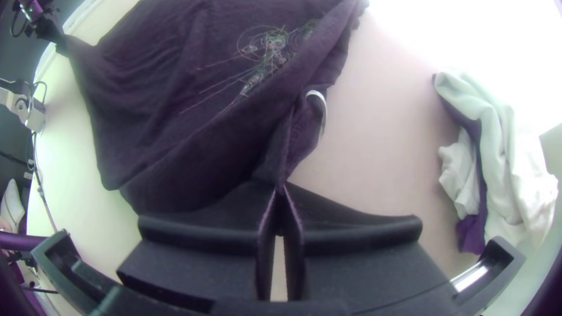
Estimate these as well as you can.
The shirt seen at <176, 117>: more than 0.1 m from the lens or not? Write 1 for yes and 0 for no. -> 1
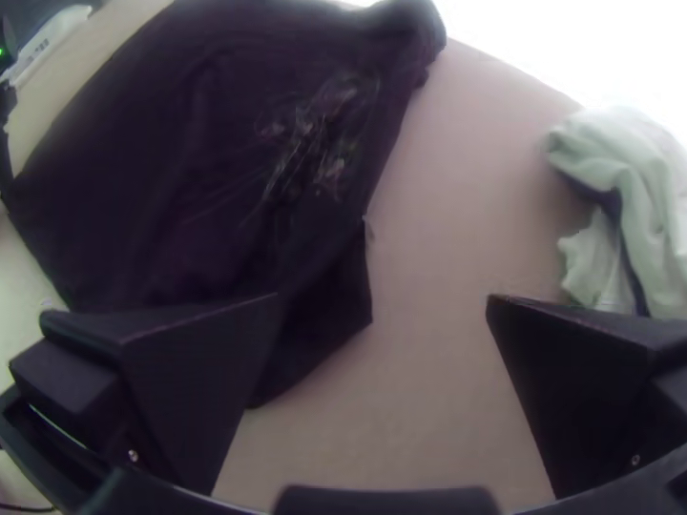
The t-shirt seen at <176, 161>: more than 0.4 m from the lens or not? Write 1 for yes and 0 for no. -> 0
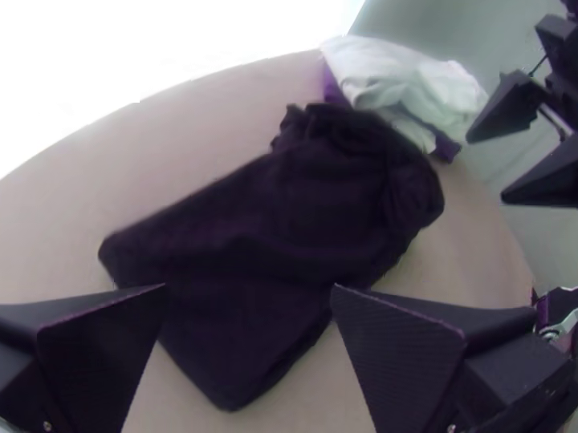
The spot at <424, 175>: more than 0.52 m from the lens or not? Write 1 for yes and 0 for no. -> 0
